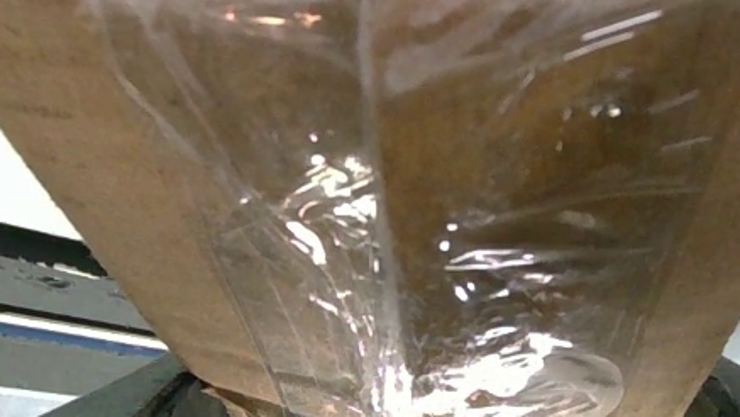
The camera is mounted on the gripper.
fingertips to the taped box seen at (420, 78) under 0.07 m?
Nope
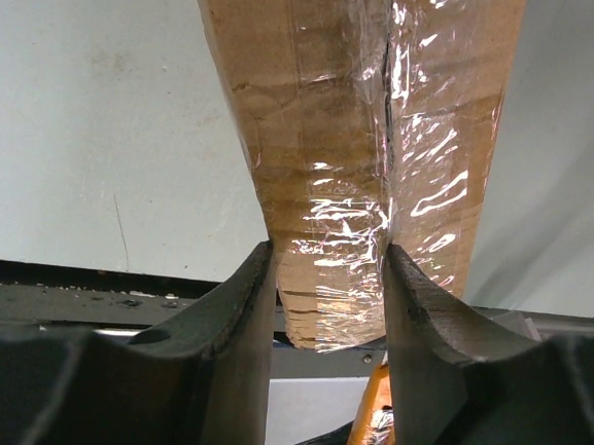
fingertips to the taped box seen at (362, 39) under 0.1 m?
Yep
